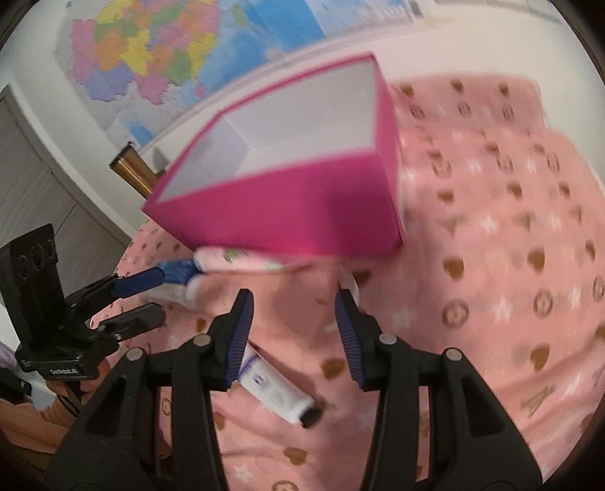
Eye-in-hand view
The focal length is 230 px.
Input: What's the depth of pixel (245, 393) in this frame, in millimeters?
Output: ~160mm
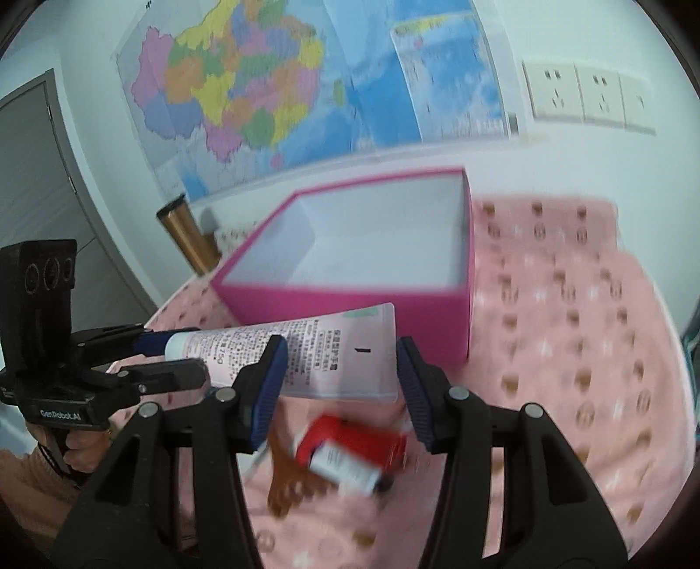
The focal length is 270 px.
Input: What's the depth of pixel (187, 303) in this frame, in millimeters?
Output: ~515mm
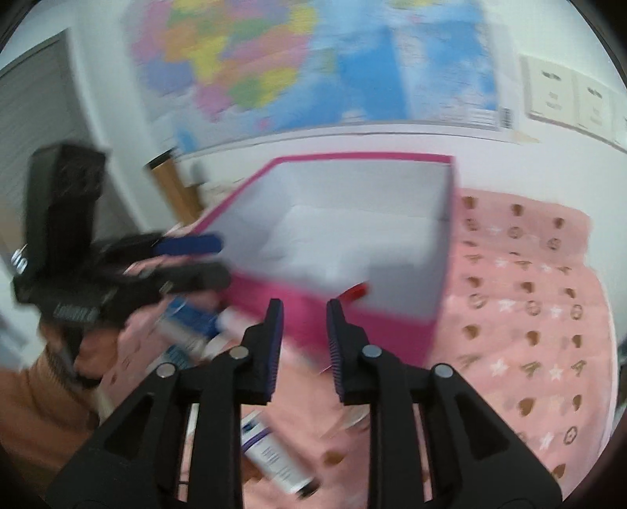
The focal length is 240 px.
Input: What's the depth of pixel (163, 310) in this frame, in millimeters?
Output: ~348mm
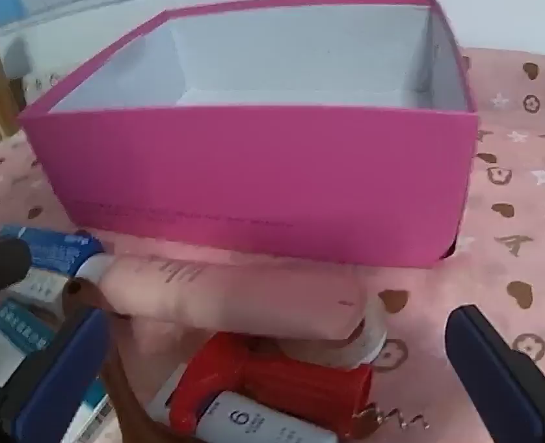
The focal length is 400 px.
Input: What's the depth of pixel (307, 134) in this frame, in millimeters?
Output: ~183mm
